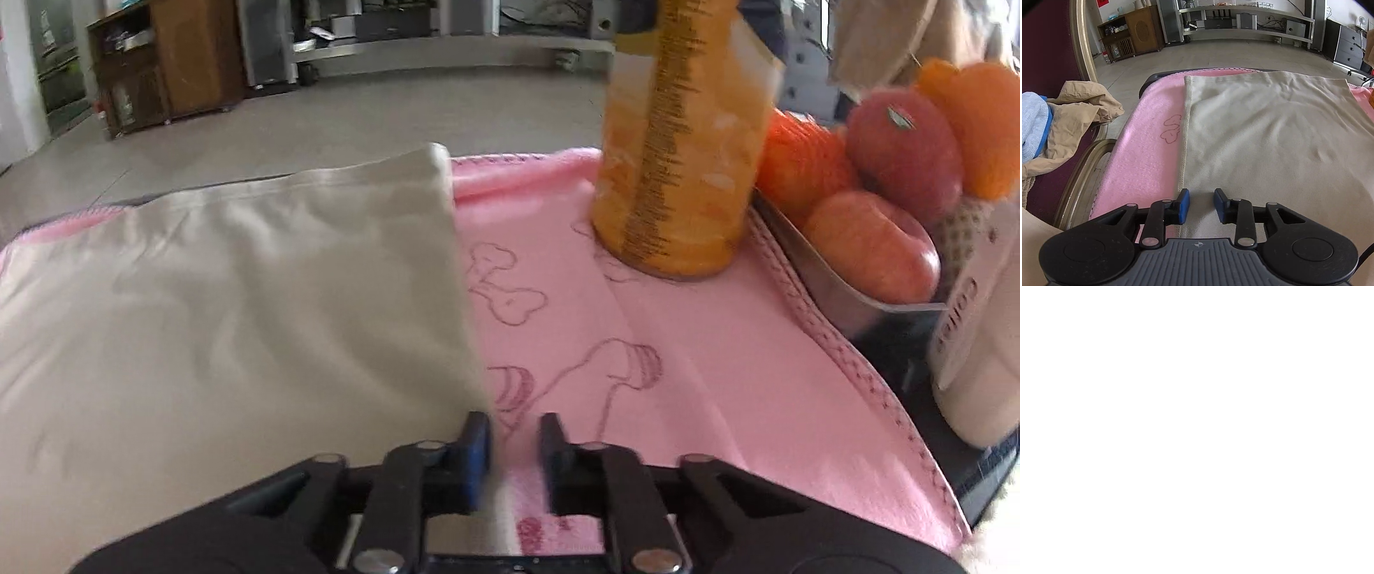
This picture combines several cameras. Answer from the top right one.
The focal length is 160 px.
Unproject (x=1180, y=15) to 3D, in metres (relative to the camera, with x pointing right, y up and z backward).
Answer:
(-0.221, 1.626, -1.385)

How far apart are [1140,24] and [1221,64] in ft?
3.813

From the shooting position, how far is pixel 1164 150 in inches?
8.05

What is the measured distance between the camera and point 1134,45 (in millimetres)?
1565

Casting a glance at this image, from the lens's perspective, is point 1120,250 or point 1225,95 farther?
point 1225,95

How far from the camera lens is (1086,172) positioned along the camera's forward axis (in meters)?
0.191

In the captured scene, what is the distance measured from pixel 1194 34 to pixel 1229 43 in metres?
0.479

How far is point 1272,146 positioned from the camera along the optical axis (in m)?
0.188

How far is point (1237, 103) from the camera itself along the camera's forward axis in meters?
0.242

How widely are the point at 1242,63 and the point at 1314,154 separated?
129.0cm

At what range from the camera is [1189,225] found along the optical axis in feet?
0.465

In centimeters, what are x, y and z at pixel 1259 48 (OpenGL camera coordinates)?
(64.6, 115.5, -141.6)

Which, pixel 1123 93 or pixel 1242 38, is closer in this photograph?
pixel 1123 93

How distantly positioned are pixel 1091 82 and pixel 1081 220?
0.711 ft

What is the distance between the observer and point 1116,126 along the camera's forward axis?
25.8cm

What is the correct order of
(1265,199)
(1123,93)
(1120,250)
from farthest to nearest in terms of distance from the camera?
(1123,93) → (1265,199) → (1120,250)

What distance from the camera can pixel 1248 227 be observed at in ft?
0.229

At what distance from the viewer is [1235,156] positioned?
0.185m

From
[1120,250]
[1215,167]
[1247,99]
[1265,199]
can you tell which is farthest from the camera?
[1247,99]

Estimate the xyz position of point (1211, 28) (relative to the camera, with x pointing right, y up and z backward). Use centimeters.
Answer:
(13.6, 150.4, -151.2)

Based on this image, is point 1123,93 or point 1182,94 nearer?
point 1182,94

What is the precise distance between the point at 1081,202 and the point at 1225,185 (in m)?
0.190
